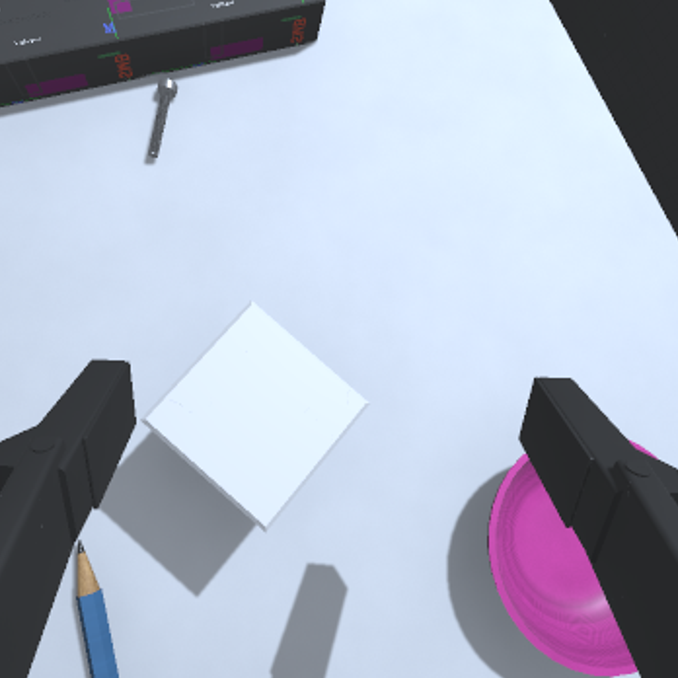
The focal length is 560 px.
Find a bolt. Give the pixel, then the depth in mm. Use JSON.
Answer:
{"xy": [166, 94], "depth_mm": 268}

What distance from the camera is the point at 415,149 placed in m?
0.30

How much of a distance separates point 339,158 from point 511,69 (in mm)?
115

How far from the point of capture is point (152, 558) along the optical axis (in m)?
0.23

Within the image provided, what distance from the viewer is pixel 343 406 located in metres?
0.20

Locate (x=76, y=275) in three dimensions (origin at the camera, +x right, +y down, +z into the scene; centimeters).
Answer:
(-12.1, -2.9, 24.9)

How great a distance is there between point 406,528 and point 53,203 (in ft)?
0.72

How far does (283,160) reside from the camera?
281 mm

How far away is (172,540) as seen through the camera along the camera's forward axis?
0.778 ft

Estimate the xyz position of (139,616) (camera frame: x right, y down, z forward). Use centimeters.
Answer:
(-8.3, 11.4, 22.9)

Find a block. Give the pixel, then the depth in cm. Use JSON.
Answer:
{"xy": [256, 414], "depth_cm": 19.7}

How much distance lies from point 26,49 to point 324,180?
146mm

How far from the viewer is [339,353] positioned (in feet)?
0.88

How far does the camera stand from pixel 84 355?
244 mm

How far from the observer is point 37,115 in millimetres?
259
